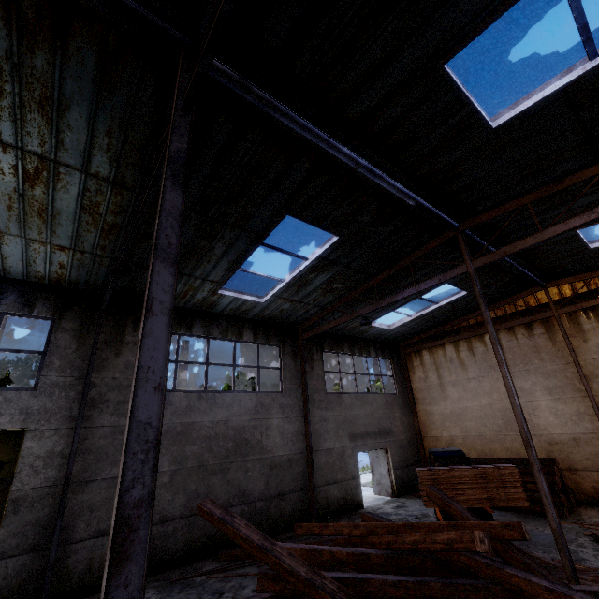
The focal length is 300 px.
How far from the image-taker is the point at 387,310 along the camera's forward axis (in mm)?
14078

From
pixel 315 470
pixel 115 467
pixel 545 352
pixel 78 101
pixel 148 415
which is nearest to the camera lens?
pixel 148 415

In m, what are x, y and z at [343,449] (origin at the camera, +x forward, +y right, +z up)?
(13.53, 2.01, -6.79)

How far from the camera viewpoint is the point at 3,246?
7.44 meters

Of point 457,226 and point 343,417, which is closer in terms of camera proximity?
point 457,226

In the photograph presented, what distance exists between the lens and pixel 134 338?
9906mm

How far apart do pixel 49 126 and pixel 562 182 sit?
10743 mm

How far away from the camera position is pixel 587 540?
8445 millimetres

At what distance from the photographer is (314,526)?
24.4ft

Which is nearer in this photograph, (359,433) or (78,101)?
(78,101)

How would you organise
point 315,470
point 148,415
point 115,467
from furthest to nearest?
point 315,470, point 115,467, point 148,415

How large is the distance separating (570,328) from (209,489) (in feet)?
51.0

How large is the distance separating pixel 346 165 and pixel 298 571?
7.35 m

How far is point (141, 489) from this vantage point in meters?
2.24

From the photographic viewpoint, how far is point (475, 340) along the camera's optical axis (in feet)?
51.2

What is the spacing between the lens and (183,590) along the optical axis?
730cm

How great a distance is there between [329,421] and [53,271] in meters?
11.7

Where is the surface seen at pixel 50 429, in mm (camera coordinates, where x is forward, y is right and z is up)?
(7918, -6594, -3427)

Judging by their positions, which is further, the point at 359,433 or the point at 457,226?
the point at 359,433

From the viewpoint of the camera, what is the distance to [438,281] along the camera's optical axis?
9156mm

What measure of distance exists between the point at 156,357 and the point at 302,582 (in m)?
4.04

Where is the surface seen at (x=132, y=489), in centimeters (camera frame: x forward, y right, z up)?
(221, -123, -140)

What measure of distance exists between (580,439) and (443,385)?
5719 millimetres
